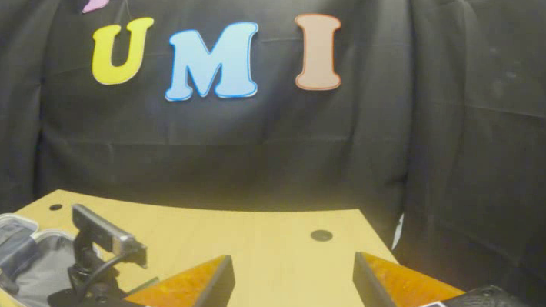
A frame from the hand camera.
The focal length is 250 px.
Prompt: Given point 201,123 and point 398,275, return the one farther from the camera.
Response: point 201,123

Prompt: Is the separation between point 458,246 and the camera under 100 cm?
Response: yes

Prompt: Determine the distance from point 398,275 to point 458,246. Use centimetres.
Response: 73.3 cm

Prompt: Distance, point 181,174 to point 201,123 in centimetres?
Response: 20.2 cm

